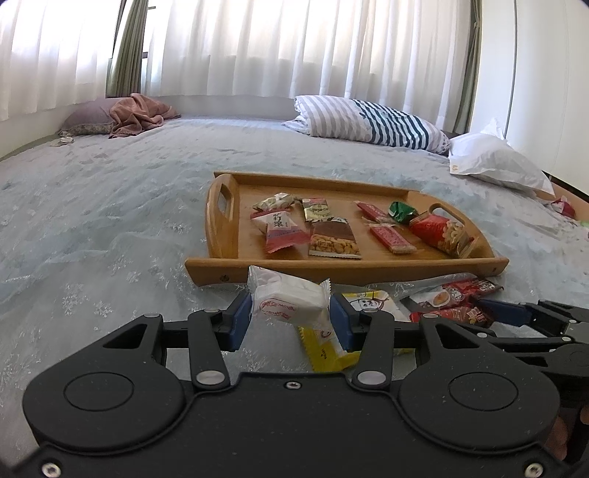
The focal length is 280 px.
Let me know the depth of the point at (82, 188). 14.0 in.
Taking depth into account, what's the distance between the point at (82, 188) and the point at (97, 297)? 11.8 in.
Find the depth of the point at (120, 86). 46.7 in.
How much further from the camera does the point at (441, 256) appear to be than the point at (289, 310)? 6.0 in.
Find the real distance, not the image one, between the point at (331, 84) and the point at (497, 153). 43.2 in.
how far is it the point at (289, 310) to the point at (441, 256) 9.4 in.
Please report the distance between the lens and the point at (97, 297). 6.7 in.
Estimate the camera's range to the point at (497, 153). 34.4 in.
